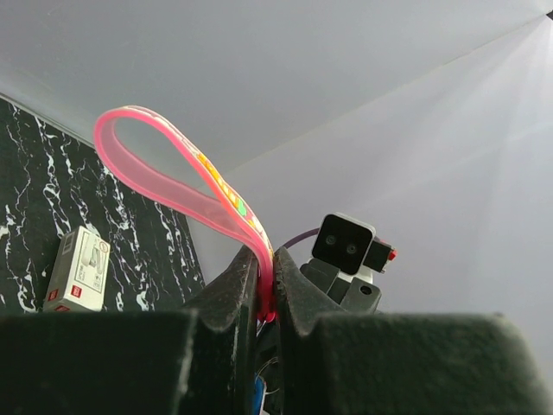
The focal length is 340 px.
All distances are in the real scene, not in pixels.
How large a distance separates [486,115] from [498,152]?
9.3 centimetres

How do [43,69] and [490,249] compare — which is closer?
[43,69]

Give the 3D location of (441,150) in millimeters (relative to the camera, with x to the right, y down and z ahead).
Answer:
(381, -131, 746)

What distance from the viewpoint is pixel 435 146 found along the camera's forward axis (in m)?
0.754

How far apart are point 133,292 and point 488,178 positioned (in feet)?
2.354

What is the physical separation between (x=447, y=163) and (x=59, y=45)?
0.742 m

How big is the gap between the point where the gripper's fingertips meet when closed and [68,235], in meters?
0.393

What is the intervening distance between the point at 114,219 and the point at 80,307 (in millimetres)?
214

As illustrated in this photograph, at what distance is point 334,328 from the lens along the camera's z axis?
0.033 meters

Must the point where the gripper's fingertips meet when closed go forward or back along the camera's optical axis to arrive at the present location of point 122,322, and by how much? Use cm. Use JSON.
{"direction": "back", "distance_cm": 11.6}

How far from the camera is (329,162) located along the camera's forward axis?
82.7 cm

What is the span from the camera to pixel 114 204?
591mm

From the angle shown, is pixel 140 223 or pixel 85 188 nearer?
pixel 85 188

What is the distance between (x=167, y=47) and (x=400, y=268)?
602mm

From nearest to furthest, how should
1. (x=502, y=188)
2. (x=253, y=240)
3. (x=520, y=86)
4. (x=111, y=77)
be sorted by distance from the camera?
1. (x=253, y=240)
2. (x=111, y=77)
3. (x=502, y=188)
4. (x=520, y=86)

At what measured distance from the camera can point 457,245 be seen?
26.76 inches

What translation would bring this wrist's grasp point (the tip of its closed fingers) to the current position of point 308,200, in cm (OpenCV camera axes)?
(9.2, -4.2, 66.7)

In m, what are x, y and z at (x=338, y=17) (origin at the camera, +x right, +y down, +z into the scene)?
(0.119, -0.336, 0.588)

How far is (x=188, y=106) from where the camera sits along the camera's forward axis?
659mm

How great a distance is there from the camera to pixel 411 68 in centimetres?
78.6

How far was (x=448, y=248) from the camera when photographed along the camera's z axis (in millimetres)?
683

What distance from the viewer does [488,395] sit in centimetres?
2.9

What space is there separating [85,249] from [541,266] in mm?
767

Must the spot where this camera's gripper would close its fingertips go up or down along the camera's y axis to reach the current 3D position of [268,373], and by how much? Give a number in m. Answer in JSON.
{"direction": "down", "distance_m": 0.086}

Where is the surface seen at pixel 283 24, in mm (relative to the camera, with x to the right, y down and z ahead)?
(23, -311, 565)

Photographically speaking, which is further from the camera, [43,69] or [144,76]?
[144,76]

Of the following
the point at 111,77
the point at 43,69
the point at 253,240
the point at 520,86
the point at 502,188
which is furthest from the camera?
the point at 520,86
